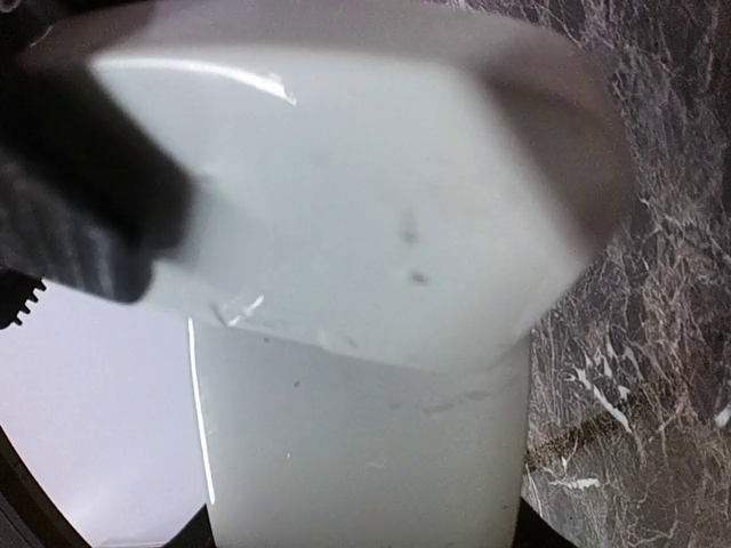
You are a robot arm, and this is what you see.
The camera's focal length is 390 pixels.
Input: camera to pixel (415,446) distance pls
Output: 5.6 cm
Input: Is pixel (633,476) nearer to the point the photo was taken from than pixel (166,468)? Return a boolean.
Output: true
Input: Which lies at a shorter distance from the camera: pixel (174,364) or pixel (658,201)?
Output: pixel (658,201)
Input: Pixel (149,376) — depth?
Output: 56.2 cm
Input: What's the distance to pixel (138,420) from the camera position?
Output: 57.9 cm
